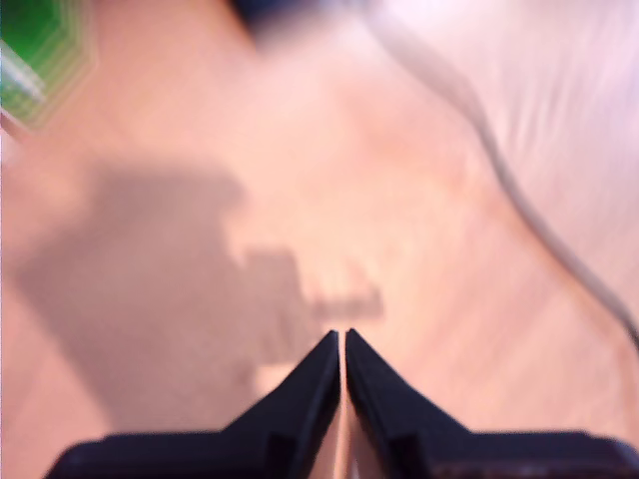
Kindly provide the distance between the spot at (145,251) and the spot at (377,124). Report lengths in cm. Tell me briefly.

Estimated: 17.9cm.

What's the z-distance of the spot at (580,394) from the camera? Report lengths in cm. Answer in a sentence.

The spot at (580,394) sits about 29.5cm away.

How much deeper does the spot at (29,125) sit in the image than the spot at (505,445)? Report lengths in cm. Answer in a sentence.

Depth difference is 23.4cm.

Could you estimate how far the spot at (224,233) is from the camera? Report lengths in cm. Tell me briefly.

Depth: 29.2cm.

